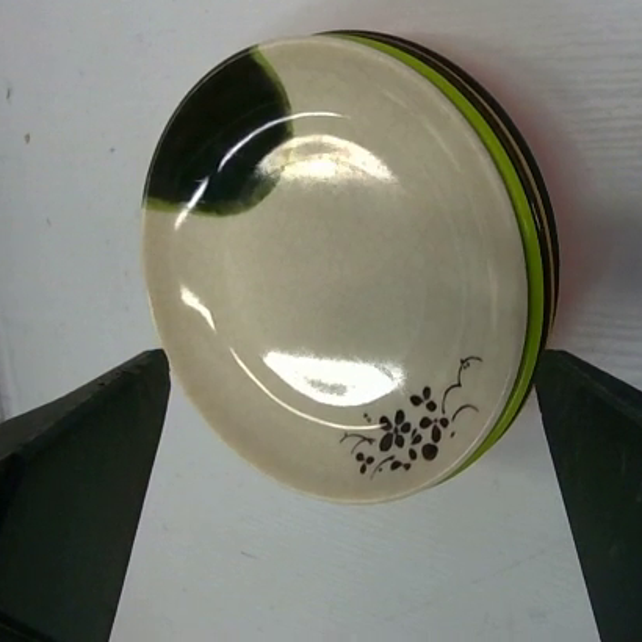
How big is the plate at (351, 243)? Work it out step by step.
True size ≈ 14.4 cm
Edge pixels: (318, 35), (385, 500)
Size in pixels = √((385 - 318)² + (500 - 35)²) = 470 px
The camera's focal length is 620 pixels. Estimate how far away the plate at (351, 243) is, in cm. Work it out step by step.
Depth = focal length · true size / size in pixels = 620 · 14.4 / 470 = 19.0 cm
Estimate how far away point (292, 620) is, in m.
0.306
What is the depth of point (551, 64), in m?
0.188
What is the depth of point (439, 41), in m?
0.205
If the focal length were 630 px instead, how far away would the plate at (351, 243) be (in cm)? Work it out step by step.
Depth = focal length · true size / size in pixels = 630 · 14.4 / 470 = 19.3 cm
